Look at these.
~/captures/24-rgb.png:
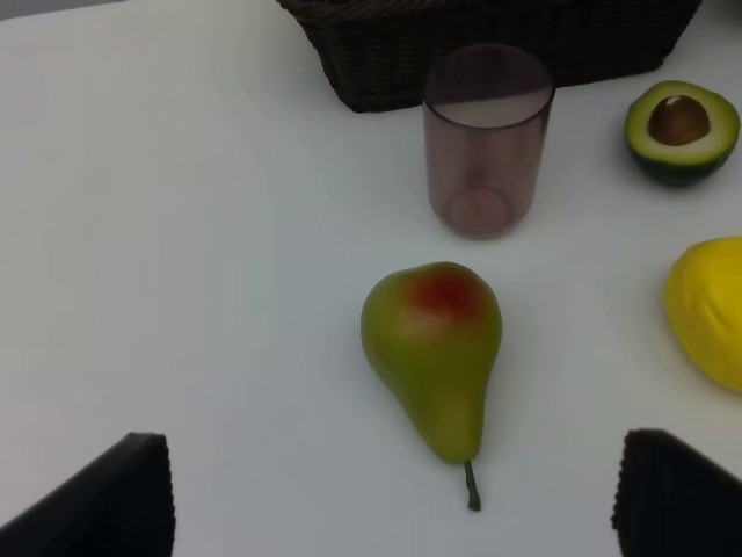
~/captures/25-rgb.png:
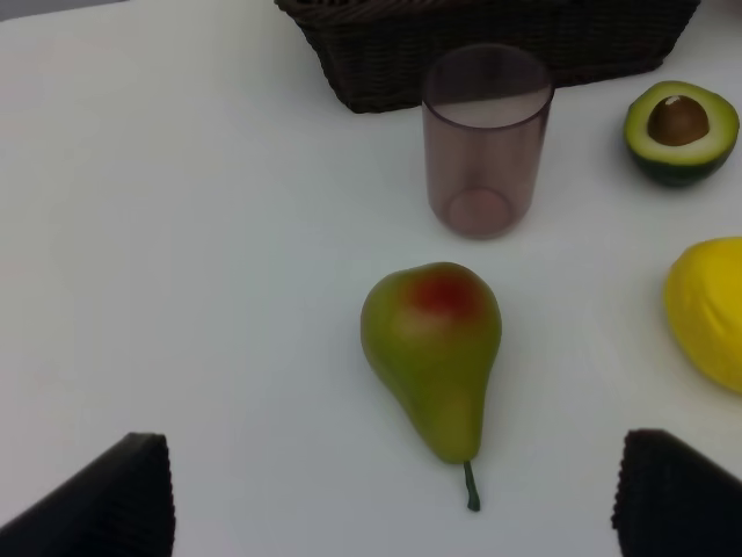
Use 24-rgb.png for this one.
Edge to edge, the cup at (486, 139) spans seven centimetres.
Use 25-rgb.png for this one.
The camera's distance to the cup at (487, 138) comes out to thirty-five centimetres.
